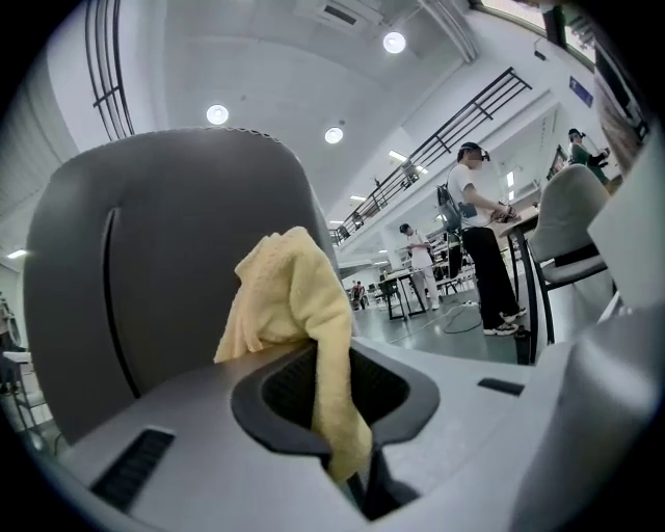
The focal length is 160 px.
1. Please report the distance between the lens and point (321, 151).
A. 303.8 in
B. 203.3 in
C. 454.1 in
B
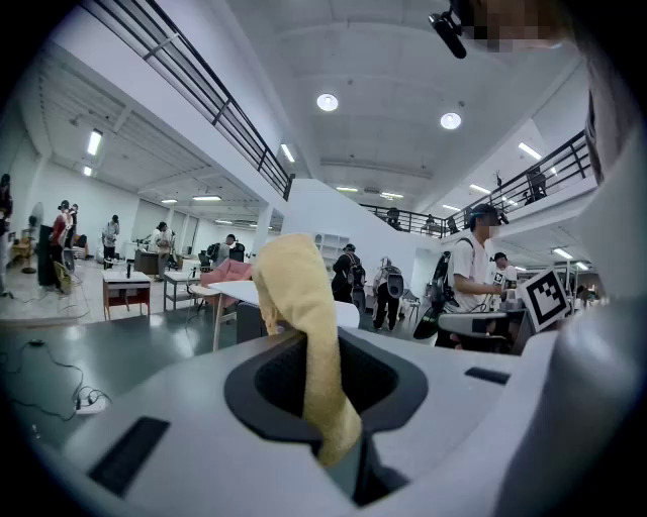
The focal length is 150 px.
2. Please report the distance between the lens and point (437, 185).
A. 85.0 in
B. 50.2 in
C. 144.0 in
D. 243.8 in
D
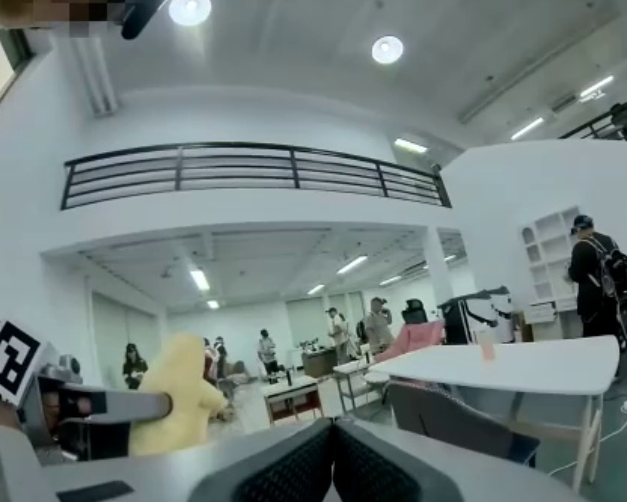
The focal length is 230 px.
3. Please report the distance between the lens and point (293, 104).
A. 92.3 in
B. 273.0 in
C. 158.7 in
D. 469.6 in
C
